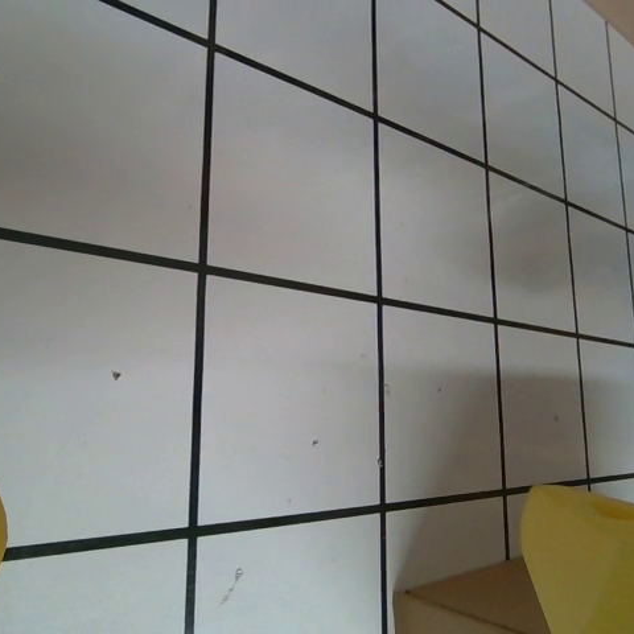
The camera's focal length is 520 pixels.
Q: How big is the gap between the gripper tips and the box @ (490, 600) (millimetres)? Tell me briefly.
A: 202 millimeters.
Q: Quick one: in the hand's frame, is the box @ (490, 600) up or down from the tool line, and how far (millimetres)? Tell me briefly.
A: Shift 148 millimeters down.
